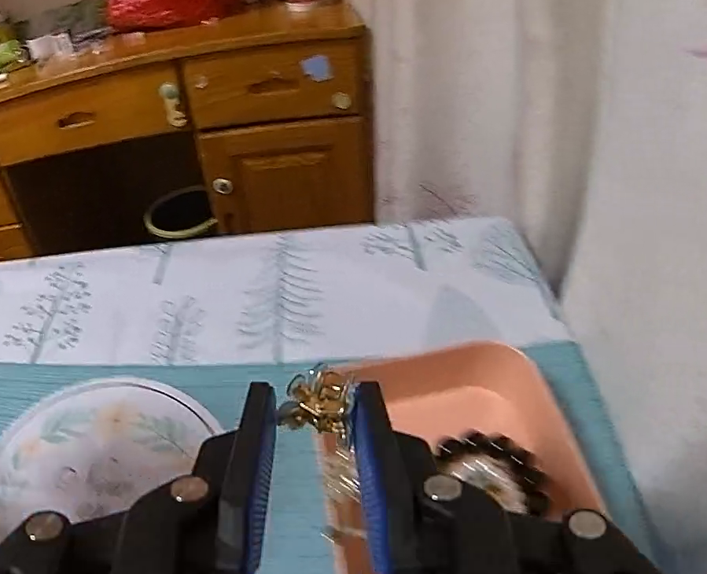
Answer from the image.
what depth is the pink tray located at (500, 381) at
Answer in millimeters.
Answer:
295 mm
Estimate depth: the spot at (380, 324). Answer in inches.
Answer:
14.1 in
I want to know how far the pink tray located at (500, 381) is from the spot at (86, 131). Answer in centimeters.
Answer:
93.2 cm
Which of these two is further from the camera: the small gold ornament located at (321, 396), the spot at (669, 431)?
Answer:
The spot at (669, 431)
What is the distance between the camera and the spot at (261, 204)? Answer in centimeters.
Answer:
102.0 cm
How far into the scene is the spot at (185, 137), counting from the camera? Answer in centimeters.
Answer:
134.3 cm
